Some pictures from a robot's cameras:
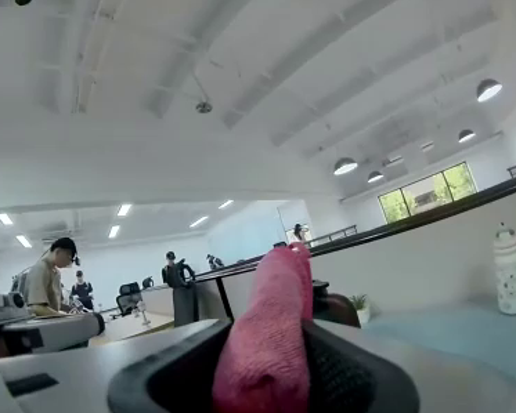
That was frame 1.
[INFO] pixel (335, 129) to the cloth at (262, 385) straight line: 5.4 meters
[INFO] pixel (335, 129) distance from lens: 4.8 meters
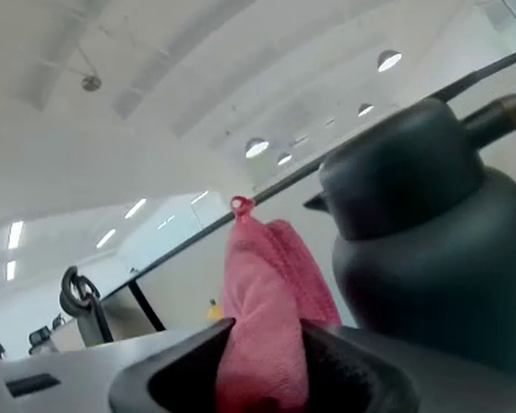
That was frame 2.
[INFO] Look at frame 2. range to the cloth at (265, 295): 0.1 meters
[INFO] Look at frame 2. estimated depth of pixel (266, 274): 0.1 meters
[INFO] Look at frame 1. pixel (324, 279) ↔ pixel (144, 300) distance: 2.3 meters
